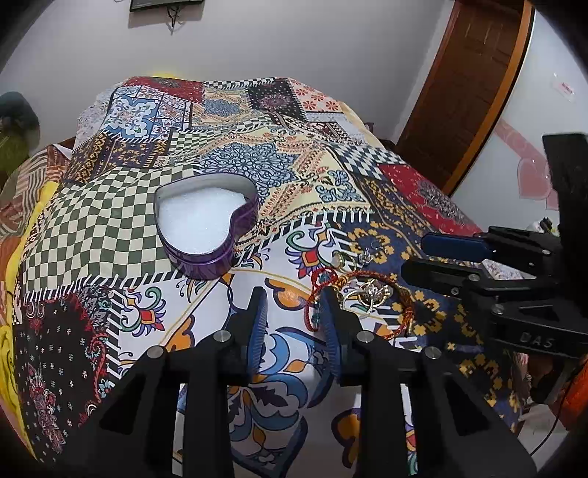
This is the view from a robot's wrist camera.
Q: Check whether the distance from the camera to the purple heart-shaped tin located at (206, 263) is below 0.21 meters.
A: Yes.
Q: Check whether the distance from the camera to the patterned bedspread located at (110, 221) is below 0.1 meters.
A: No.
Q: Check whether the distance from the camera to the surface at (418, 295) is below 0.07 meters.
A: No.
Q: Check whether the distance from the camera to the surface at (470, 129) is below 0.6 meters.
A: No.
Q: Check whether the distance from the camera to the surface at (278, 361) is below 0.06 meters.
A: No.
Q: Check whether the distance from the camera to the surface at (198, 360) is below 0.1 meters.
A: Yes.
